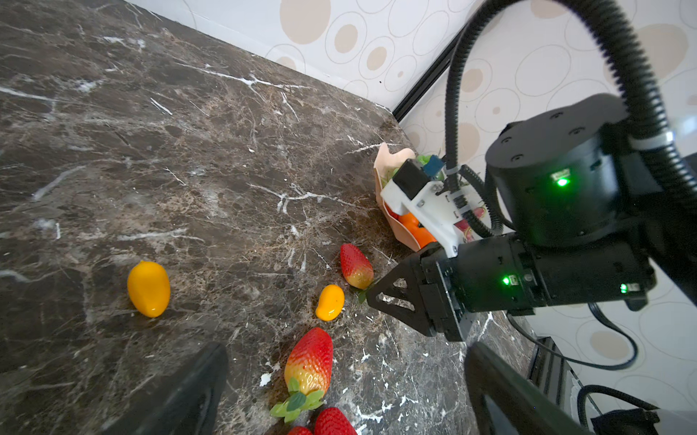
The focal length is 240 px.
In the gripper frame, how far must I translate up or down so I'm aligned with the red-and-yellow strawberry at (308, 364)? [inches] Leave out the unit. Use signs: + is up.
-4.1

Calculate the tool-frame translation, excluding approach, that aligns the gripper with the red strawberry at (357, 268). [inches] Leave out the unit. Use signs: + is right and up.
0.6, -3.7

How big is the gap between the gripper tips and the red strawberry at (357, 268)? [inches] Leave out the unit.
7.8

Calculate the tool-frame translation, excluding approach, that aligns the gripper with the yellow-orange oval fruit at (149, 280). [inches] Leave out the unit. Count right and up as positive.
-5.4, -1.1

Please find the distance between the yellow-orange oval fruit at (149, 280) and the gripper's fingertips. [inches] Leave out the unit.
6.3

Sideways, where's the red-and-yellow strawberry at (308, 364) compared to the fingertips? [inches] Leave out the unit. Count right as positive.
-1.1

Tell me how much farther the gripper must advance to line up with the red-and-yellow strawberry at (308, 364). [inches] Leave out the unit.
2.7

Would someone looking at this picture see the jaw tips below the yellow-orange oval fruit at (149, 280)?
yes

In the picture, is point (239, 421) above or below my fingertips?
below

